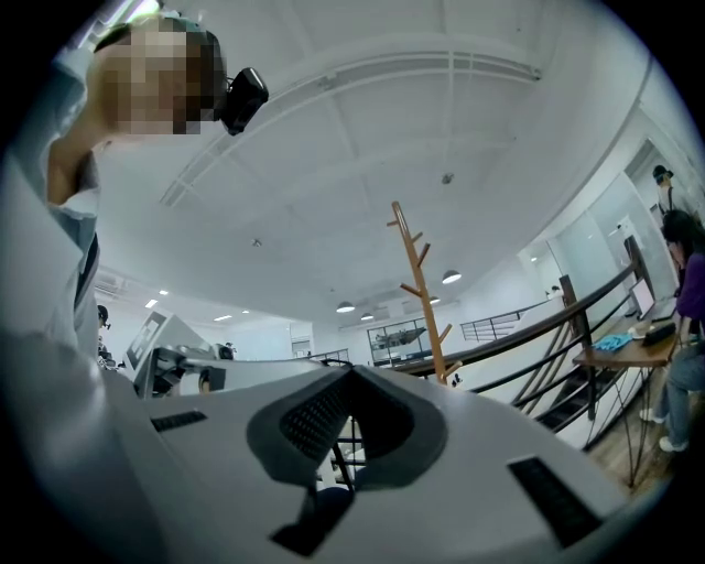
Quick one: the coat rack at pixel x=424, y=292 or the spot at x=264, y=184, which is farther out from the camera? the spot at x=264, y=184
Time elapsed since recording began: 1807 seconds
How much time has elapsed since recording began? 1807 seconds have elapsed since recording began.
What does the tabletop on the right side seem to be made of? Wood
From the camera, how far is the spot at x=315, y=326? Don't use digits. six hundred thirteen centimetres
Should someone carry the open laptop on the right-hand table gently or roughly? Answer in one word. Gently
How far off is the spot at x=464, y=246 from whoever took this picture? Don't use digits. four hundred twenty-eight centimetres
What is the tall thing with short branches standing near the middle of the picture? A coat rack
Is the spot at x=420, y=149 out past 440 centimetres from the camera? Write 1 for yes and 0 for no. 0
